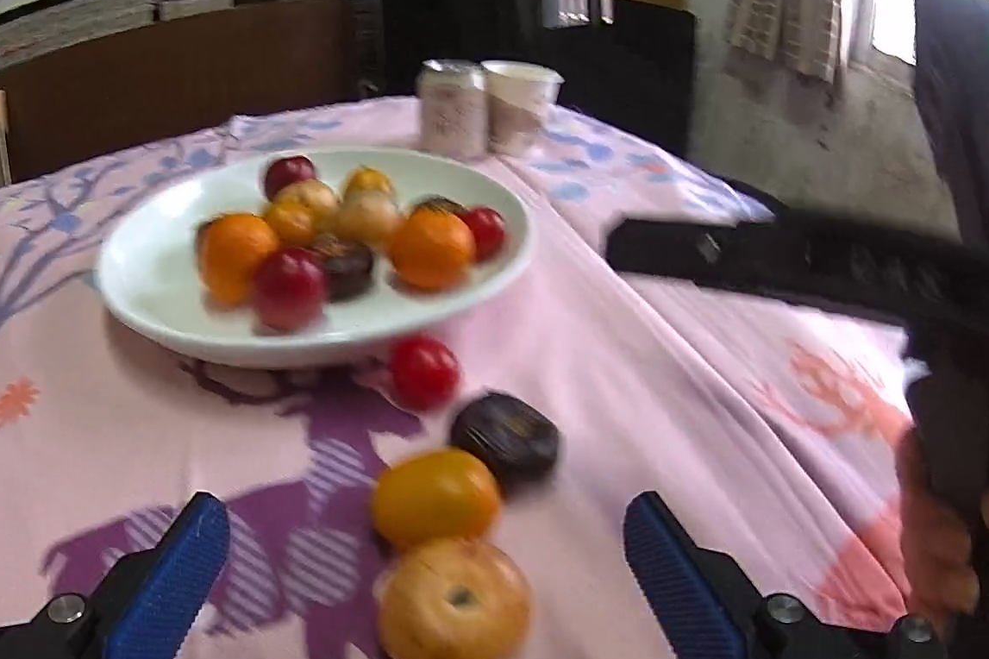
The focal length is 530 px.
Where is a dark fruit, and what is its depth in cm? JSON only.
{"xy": [296, 168], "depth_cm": 34.6}
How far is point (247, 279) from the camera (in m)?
0.25
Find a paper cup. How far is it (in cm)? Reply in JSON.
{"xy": [521, 90], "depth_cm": 43.3}
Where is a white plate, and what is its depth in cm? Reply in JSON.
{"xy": [147, 273], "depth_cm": 28.6}
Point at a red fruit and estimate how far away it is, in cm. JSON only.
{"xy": [286, 289], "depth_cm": 23.0}
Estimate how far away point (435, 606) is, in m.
0.13
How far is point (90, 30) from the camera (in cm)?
82.9
